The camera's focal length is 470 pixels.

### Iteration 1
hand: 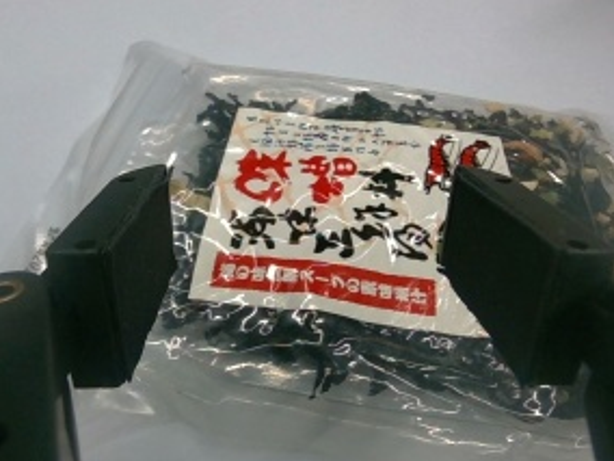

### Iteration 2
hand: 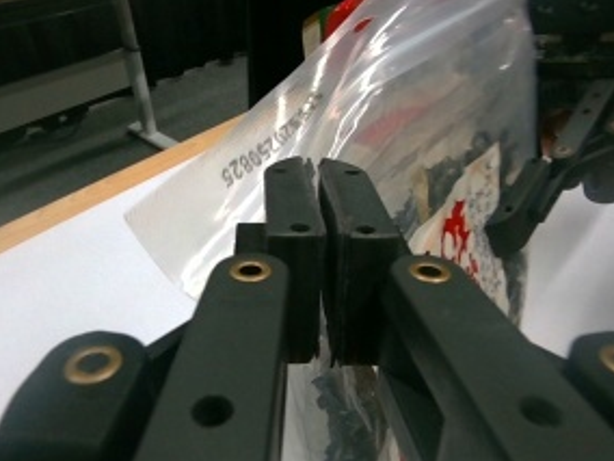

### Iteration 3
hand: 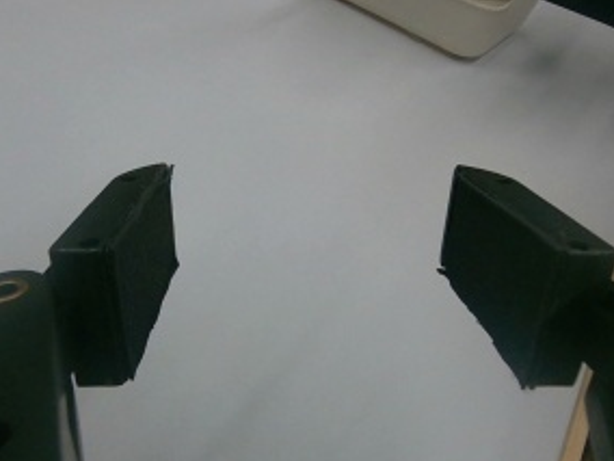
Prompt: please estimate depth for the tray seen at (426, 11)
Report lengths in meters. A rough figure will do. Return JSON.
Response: {"result_m": 0.40}

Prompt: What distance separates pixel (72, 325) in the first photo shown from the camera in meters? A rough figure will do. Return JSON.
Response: {"result_m": 0.08}

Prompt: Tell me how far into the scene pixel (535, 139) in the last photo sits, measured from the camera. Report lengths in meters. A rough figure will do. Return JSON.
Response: {"result_m": 0.36}

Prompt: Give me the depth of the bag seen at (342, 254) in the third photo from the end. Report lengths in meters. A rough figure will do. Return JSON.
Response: {"result_m": 0.17}

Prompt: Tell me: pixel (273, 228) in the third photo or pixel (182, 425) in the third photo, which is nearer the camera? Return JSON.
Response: {"result": "pixel (182, 425) in the third photo"}

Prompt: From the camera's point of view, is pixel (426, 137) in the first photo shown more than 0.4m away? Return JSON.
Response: {"result": false}

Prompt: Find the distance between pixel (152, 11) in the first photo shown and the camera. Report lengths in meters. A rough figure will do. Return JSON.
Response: {"result_m": 0.29}

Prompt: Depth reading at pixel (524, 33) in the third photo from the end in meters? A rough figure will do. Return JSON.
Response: {"result_m": 0.32}

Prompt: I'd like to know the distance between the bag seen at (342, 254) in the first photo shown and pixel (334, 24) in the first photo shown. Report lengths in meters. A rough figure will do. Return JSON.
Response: {"result_m": 0.20}

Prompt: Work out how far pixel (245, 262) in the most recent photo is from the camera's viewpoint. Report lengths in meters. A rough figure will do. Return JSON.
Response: {"result_m": 0.24}

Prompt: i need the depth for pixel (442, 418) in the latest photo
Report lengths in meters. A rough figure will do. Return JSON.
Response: {"result_m": 0.21}

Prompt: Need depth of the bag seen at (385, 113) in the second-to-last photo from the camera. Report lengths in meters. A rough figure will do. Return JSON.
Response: {"result_m": 0.14}

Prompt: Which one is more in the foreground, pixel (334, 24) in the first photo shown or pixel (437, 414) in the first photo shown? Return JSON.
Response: {"result": "pixel (437, 414) in the first photo shown"}

